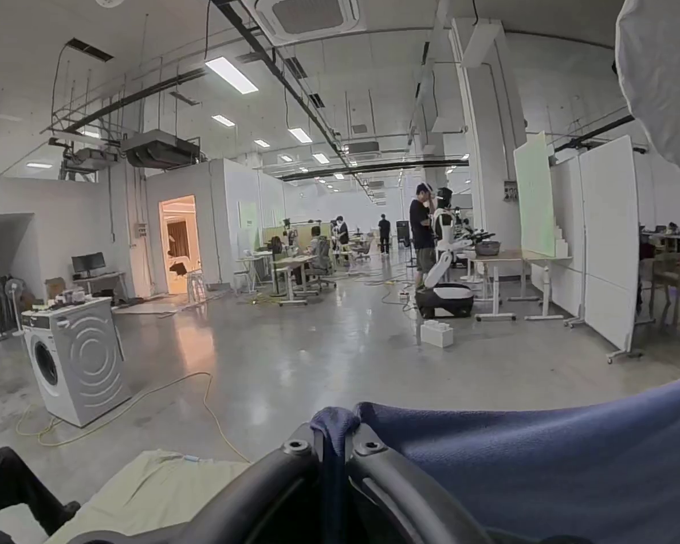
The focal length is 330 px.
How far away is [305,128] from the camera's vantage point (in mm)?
7068

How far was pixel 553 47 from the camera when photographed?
16.001 feet

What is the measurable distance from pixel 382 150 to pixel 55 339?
7.157 meters

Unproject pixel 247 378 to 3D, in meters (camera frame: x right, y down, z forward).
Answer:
(-0.811, 0.924, 2.679)

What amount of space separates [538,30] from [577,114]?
1939 millimetres

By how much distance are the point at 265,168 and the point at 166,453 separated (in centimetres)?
725.1

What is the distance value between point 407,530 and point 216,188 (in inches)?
288.78

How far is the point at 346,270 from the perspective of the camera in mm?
6812

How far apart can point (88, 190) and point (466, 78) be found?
26.713 feet

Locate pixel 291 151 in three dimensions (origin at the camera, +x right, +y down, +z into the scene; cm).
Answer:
(-113.7, -289.3, 741.2)

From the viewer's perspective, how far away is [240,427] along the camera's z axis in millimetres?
1893

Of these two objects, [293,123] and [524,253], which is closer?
[524,253]

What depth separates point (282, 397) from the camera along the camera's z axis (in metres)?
2.292

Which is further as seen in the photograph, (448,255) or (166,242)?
(166,242)

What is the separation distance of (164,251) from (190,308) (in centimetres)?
200.1

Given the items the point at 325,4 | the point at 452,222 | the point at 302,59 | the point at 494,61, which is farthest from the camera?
the point at 302,59

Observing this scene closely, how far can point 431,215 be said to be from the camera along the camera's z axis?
3.975 m

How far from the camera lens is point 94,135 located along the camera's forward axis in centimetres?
523.9

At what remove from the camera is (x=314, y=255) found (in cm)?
619.0

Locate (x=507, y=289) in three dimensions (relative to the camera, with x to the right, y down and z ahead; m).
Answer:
(2.614, 0.252, 4.663)

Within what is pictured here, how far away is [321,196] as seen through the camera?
7223 mm

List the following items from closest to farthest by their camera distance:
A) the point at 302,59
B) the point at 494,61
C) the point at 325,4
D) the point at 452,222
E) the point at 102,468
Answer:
1. the point at 102,468
2. the point at 325,4
3. the point at 452,222
4. the point at 494,61
5. the point at 302,59

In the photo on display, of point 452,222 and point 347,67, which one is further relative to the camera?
point 347,67
